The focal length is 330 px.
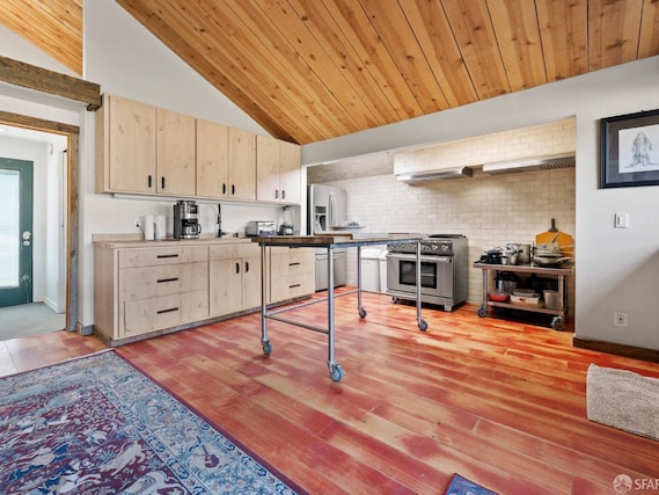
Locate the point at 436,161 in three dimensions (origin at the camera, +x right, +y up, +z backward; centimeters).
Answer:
(161, 130, -503)

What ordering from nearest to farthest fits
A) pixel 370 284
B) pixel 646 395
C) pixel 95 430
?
pixel 95 430
pixel 646 395
pixel 370 284

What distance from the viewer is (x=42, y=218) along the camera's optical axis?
506cm

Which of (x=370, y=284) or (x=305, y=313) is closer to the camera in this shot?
(x=305, y=313)

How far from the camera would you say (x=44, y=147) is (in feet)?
16.7

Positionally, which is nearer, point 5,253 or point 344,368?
point 344,368

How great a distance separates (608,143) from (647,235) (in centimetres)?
84

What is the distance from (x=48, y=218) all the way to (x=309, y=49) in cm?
475

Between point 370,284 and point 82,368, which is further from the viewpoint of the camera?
point 370,284

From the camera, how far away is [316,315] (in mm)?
4110

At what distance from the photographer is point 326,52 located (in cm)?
338

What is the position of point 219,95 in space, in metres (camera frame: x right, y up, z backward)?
(-1.52, 2.10, -4.50)

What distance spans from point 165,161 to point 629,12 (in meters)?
4.21

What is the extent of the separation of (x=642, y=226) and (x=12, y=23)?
728 centimetres

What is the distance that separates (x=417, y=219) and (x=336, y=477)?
4726 mm

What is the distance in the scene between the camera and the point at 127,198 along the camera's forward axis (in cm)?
360

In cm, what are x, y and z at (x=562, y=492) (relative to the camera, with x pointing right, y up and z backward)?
(94, -98, -135)

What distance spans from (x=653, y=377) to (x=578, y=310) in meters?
0.75

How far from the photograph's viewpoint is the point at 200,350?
2.92 m

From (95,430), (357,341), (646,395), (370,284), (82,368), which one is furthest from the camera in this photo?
(370,284)

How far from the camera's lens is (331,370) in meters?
2.34

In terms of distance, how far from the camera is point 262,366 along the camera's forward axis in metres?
2.58

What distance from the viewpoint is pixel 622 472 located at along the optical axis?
147 cm
